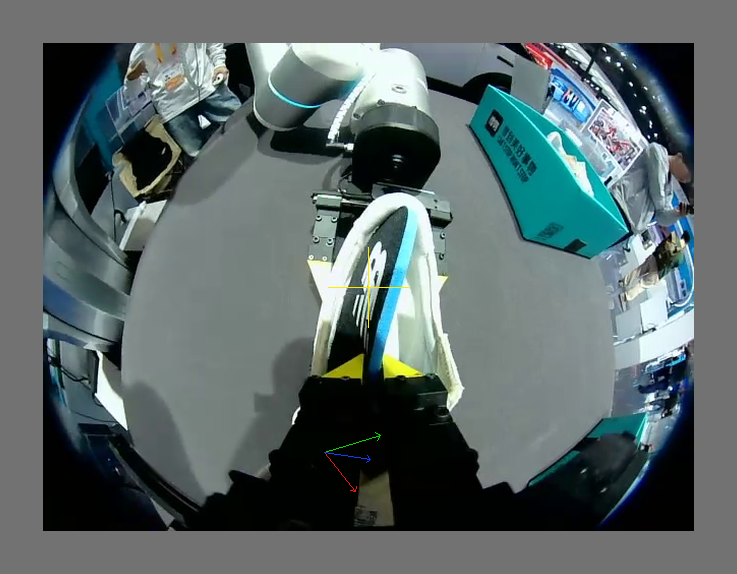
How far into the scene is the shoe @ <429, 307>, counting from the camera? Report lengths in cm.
13.1 centimeters from the camera.
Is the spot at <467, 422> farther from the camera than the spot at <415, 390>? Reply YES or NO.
YES
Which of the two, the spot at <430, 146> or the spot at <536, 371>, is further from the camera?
Farther: the spot at <536, 371>
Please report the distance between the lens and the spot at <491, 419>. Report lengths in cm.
Around 18.2 centimeters.
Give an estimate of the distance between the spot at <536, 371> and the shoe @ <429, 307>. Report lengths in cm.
roughly 23.0 centimeters
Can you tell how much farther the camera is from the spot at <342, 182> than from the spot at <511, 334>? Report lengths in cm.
Depth difference is 4.8 centimeters.
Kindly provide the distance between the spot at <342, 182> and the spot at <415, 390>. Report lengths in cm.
26.9 centimeters or so.
